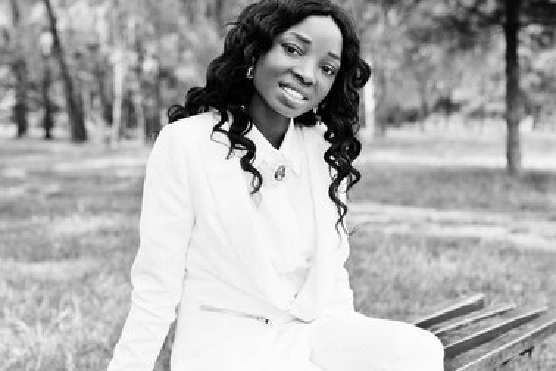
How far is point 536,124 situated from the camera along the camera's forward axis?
55.6 m

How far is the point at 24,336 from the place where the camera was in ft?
12.8

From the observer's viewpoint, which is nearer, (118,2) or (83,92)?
(118,2)

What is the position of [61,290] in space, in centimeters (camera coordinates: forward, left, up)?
(484, 143, -69)

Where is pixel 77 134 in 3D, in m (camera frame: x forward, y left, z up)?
(25.40, 7.01, 1.77)

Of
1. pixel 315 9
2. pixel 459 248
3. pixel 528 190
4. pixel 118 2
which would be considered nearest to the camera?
pixel 315 9

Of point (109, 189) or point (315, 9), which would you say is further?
point (109, 189)

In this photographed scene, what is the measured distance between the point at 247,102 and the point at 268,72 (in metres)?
0.15

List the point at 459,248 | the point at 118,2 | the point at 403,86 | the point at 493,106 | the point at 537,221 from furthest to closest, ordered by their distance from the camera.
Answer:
the point at 493,106 → the point at 403,86 → the point at 118,2 → the point at 537,221 → the point at 459,248

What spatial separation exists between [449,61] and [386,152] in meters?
5.89

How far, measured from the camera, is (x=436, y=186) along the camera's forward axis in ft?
37.1

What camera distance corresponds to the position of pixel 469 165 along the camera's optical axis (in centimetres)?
1493

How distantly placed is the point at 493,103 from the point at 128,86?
2828 centimetres

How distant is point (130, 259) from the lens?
5.83 meters

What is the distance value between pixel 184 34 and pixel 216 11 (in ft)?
3.53

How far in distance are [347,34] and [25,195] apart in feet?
29.7

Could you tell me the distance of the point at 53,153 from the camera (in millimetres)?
19938

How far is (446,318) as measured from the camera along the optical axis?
3.09 metres

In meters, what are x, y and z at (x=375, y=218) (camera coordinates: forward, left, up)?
(8.38, -1.09, -0.37)

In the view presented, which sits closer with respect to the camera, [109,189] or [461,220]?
[461,220]

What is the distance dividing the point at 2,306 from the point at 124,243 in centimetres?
209

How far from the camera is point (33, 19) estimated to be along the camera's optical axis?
89.2ft

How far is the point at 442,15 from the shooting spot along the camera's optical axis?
12.3 meters
